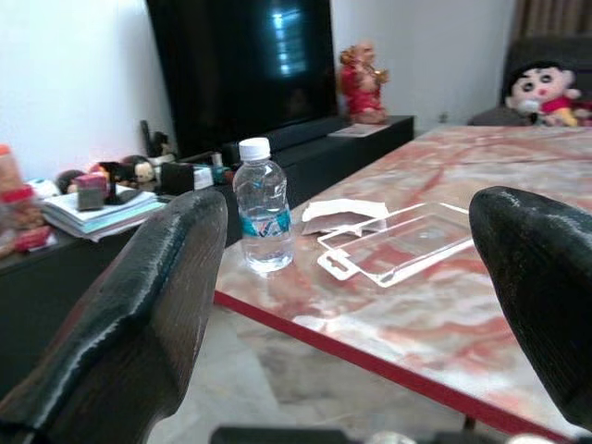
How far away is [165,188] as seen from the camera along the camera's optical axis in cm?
117.8

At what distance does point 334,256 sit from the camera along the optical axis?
0.369 meters

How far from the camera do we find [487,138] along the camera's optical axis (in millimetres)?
827

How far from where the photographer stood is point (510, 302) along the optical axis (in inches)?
3.29

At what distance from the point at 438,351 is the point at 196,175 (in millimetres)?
1002

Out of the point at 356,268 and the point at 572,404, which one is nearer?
the point at 572,404

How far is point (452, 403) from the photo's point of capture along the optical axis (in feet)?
0.768

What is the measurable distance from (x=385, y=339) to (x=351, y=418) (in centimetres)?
86.1

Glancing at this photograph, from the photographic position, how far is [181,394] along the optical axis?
0.235 feet

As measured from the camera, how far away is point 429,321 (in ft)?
0.957

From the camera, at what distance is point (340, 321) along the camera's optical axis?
303 millimetres

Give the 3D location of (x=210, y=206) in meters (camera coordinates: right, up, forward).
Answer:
(-0.019, 0.002, 0.084)

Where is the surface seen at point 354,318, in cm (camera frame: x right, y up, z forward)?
(4.8, -8.3, 30.4)

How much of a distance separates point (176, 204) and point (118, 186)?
3.482 feet

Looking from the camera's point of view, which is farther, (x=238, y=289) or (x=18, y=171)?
(x=18, y=171)

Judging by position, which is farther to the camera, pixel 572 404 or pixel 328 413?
pixel 328 413

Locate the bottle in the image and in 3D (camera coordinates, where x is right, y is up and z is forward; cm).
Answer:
[264, 219], at (-3.0, -0.4, 36.0)

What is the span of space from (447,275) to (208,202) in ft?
1.024
